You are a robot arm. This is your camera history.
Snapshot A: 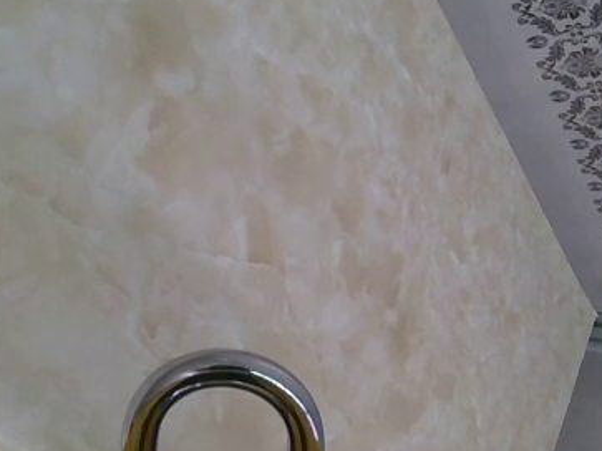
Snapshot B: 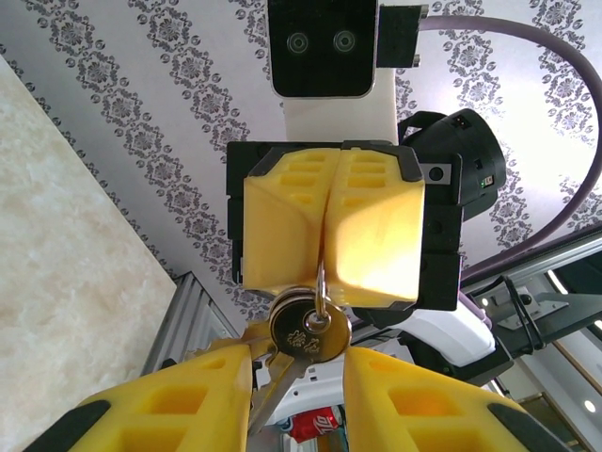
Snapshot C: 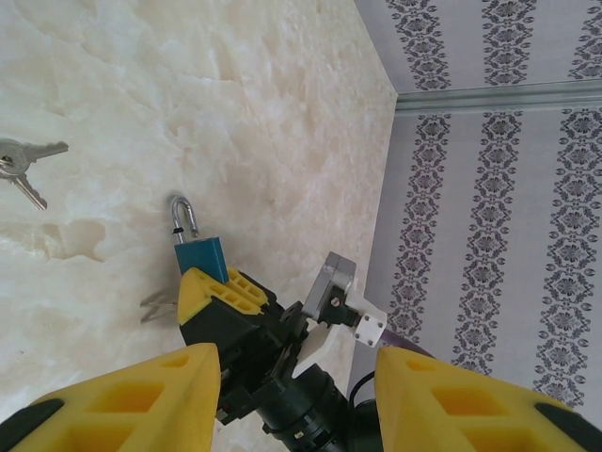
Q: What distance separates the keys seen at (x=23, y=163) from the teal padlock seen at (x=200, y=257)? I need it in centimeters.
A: ~12.3 cm
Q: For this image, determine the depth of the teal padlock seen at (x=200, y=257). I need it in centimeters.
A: ~27.7 cm
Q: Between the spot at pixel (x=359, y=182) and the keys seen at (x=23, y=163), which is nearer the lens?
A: the keys seen at (x=23, y=163)
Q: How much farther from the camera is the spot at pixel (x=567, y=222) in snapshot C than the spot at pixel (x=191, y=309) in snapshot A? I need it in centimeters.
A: 32.2 cm
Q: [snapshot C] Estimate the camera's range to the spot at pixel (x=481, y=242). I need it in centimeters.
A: ~72.0 cm
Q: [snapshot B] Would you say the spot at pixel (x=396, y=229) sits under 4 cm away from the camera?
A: nope
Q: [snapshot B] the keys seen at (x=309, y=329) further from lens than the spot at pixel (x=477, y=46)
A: nope
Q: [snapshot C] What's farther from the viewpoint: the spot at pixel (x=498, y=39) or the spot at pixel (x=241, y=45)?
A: the spot at pixel (x=498, y=39)
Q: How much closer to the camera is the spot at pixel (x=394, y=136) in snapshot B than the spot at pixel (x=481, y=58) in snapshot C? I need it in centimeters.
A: 49.7 cm
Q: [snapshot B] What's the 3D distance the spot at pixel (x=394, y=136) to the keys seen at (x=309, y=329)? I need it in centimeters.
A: ~11.3 cm
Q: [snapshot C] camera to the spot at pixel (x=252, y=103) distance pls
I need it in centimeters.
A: ~37.0 cm
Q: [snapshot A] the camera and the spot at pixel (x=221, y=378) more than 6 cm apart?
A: yep
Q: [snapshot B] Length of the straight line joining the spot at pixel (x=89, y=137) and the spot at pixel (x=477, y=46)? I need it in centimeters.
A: ~64.7 cm
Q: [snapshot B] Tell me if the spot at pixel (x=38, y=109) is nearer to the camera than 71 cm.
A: yep
